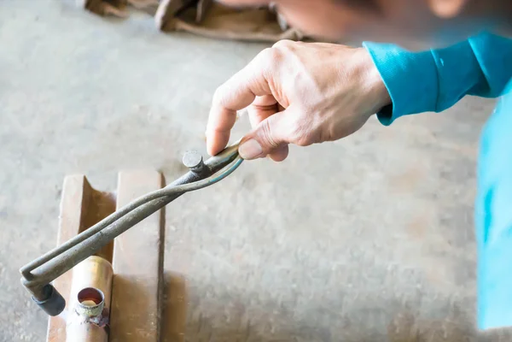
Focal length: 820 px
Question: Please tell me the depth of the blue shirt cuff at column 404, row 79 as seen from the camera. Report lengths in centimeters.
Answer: 81.0 centimeters

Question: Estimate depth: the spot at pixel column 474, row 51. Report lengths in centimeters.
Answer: 80.8 centimeters

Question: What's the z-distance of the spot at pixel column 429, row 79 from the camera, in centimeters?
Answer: 81.4 centimeters

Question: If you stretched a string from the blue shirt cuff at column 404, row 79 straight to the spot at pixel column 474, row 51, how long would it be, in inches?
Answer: 2.9 inches

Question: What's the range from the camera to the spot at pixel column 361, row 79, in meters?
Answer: 0.822 meters

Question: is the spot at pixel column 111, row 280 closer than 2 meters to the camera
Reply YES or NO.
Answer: YES

